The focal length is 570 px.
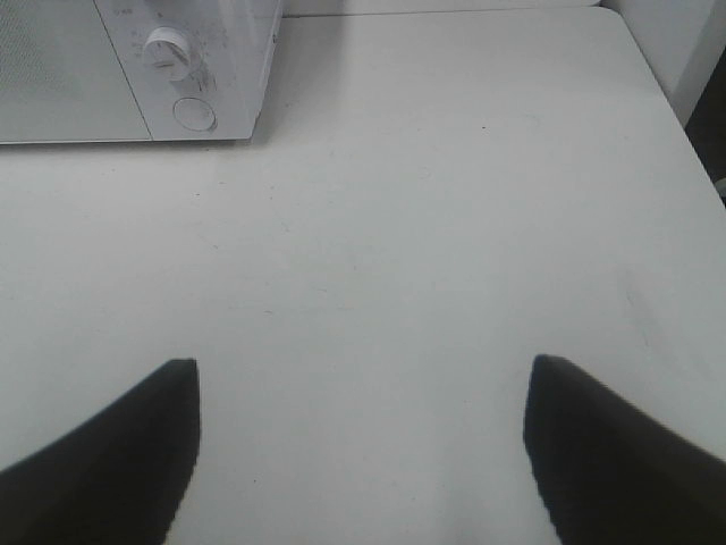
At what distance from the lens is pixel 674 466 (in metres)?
0.077

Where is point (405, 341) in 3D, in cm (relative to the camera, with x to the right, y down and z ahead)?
(3.0, 6.5, 40.3)

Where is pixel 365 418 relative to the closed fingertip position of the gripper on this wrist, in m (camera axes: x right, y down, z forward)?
(0.002, 0.078, 0.248)

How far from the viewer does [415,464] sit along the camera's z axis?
349 mm

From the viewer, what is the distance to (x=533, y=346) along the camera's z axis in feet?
1.300

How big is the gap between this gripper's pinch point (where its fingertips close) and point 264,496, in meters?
0.257

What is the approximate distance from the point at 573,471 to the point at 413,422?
0.276m

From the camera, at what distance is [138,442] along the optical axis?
0.294 feet

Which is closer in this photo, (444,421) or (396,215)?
(444,421)

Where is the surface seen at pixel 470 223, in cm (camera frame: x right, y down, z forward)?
(8.9, -2.3, 47.1)

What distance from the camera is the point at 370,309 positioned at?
0.421 m

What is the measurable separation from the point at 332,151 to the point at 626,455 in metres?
0.473

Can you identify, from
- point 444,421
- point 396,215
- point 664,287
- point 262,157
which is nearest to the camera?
point 444,421

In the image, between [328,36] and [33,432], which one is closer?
[33,432]

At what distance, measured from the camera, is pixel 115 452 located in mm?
82

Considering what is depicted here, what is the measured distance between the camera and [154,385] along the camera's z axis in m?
0.101

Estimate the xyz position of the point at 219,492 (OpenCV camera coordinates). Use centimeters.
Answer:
(-8.7, 14.6, 34.5)

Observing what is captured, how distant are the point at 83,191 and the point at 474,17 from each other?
1.544 ft

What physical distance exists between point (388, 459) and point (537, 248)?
205mm

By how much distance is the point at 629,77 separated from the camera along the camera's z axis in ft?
1.934

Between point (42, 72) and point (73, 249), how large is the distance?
0.149 meters

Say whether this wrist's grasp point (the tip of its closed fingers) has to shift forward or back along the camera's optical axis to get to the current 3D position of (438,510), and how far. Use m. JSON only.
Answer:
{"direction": "forward", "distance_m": 0.212}

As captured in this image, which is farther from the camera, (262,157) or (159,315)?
(262,157)

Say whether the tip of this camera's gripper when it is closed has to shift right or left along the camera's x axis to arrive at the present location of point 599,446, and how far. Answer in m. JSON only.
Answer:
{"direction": "right", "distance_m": 0.037}

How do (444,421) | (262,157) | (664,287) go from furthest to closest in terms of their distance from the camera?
(262,157)
(664,287)
(444,421)

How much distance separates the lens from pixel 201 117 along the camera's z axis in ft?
1.650

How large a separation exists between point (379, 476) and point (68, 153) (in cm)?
42.2
